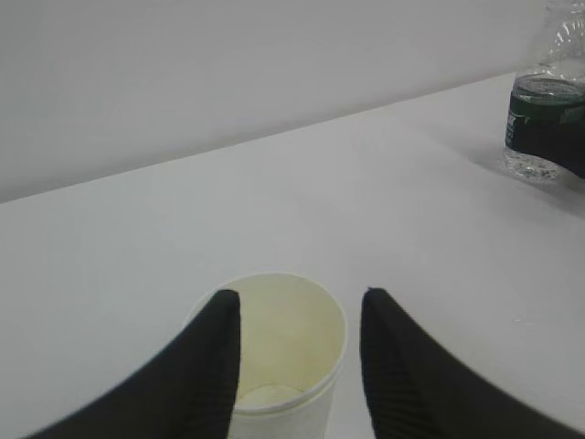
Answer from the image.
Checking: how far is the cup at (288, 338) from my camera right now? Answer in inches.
Around 9.4 in.
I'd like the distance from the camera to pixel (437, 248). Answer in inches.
Roughly 14.1 in.
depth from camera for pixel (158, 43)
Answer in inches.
17.6 in, roughly.
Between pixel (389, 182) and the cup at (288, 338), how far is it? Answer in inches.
Straight line: 9.8 in.
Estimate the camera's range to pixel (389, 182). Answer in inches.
I'd estimate 17.6 in.
